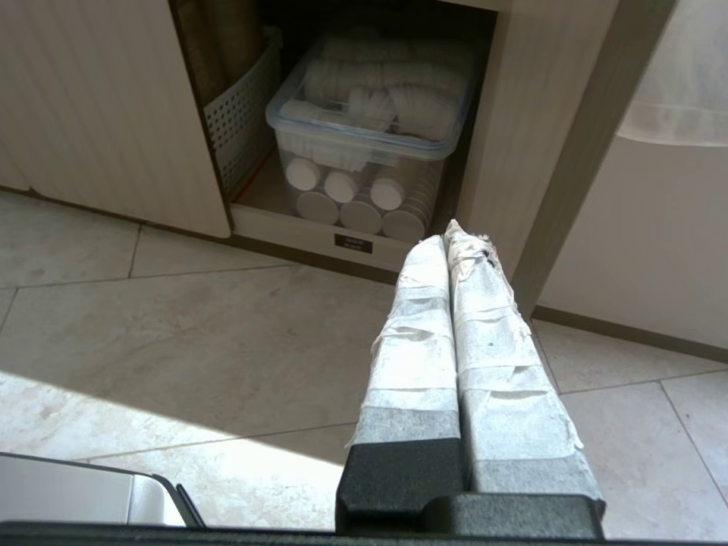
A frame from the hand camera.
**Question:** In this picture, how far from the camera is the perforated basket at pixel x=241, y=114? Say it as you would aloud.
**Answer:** Ninety-three centimetres

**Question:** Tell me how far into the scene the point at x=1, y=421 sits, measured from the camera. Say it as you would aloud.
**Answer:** Seventy-eight centimetres

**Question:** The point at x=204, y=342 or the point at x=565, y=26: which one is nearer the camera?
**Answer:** The point at x=565, y=26

